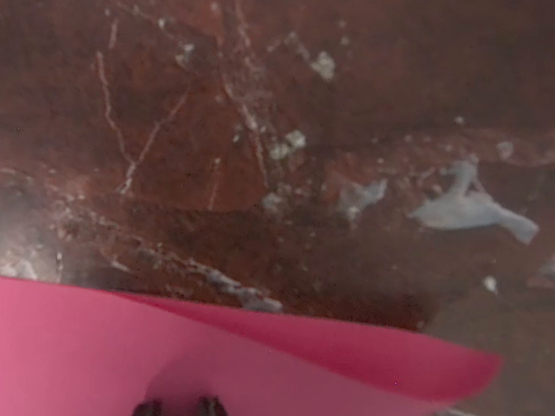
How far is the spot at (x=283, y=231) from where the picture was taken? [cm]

9.2 centimetres

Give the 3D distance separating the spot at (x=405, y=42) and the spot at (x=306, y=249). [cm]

4.2 centimetres

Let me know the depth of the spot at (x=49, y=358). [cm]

8.6 centimetres

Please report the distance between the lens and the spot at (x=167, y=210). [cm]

8.5 centimetres

